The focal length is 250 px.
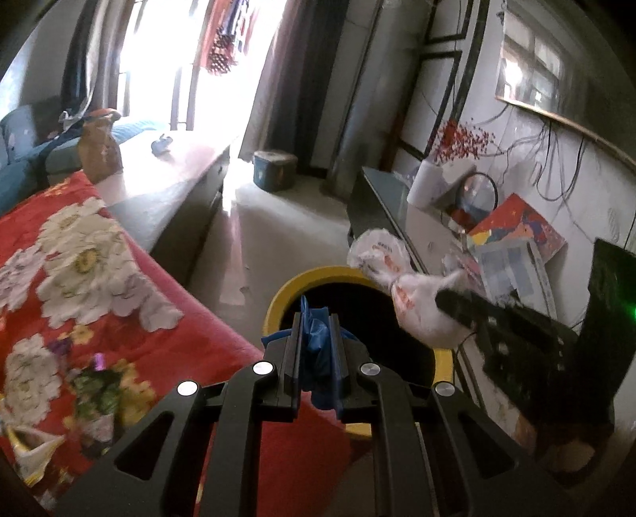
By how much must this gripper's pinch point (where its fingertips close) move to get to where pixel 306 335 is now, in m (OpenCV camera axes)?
(-0.005, -0.001, -0.022)

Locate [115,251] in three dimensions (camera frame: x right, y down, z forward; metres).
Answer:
(-0.242, -0.011, 0.220)

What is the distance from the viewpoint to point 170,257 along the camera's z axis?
0.596m

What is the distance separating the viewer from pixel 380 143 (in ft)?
5.188

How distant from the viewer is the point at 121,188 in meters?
0.603

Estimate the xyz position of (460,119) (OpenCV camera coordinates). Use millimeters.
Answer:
(737, -723, 931)

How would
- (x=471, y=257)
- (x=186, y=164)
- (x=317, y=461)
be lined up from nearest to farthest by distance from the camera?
1. (x=317, y=461)
2. (x=471, y=257)
3. (x=186, y=164)

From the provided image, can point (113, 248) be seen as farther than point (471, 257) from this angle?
No

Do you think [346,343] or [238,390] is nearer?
[238,390]

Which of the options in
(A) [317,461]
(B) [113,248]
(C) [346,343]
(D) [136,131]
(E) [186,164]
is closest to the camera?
(C) [346,343]

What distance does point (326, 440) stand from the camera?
0.473 ft

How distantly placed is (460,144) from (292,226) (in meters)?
0.995

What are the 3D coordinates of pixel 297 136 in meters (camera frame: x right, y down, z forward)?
(-0.153, -0.971, 1.735)

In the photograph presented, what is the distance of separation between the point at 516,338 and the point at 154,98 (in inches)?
109.32

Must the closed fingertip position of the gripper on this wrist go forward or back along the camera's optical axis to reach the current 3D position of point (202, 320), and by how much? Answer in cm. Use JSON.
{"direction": "forward", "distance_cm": 7.5}

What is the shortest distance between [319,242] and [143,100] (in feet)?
7.551

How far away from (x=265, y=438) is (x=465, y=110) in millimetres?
1405

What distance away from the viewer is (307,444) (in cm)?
13.7

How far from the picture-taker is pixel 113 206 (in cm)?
52.3

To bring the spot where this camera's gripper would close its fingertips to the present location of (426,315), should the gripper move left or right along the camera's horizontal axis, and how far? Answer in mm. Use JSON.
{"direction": "right", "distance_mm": 90}

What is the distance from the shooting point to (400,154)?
1.585m

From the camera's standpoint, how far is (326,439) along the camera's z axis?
14.5 cm

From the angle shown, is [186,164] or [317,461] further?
[186,164]

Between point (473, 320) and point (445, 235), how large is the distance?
0.750 metres

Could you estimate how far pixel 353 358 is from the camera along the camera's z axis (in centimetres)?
8.8

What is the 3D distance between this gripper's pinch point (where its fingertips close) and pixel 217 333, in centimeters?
11.8

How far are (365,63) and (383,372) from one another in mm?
1809
